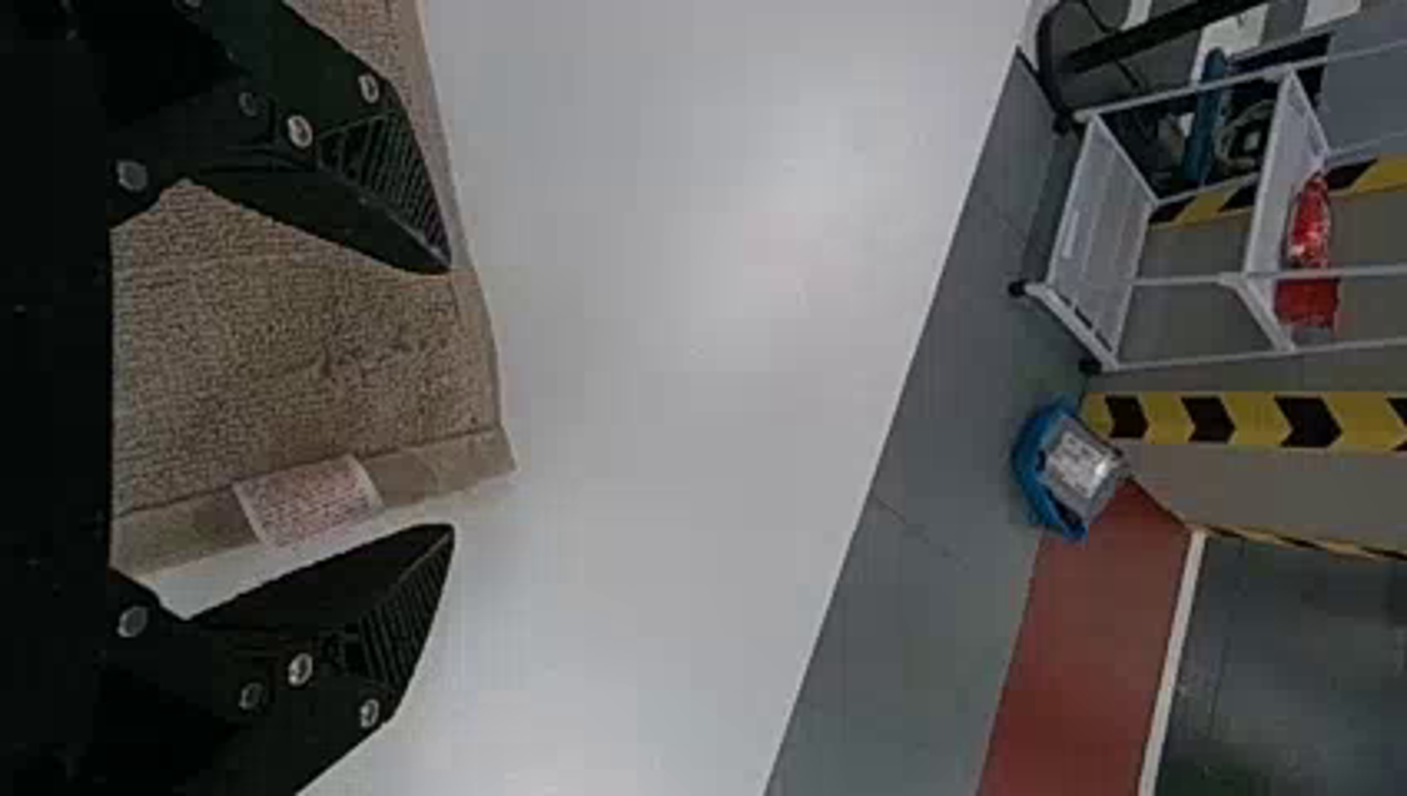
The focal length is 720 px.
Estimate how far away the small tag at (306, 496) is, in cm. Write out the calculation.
Real size ≈ 1.7 cm
Edge pixels: (298, 470), (319, 533)
Size in the image = √((319 - 298)² + (533 - 470)²) = 66 px
Depth = focal length × real size / size in the image = 720 × 1.7 / 66 = 18.5 cm
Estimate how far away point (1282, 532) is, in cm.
203.0
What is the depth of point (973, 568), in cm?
168.4
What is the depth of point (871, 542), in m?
1.489
